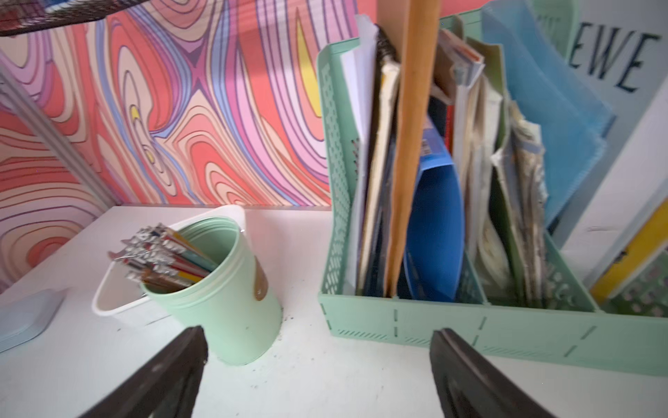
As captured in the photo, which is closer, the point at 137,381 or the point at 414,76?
the point at 137,381

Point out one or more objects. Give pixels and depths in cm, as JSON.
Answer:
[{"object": "file organizer", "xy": [470, 322], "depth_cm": 22.8}]

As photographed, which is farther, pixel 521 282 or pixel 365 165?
pixel 521 282

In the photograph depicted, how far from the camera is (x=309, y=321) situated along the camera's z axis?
1.087ft

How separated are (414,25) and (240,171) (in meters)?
0.520

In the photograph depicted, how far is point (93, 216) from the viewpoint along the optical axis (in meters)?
0.693

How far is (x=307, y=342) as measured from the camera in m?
0.311

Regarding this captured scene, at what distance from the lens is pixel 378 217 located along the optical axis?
21.1 centimetres

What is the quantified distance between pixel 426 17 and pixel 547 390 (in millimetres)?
332

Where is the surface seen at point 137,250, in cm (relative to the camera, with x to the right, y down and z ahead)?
(-18.7, 3.9, 23.3)

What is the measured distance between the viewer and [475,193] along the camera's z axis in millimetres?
205

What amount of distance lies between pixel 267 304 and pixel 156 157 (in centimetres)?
54.4

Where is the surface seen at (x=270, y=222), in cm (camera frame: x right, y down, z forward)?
(-11.7, 2.8, 50.5)

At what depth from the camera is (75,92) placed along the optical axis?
1.843 ft

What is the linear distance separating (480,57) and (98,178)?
0.990 meters

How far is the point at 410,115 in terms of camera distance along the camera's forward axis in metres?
0.129

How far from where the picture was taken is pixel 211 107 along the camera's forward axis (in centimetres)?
48.9

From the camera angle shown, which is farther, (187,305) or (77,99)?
(77,99)
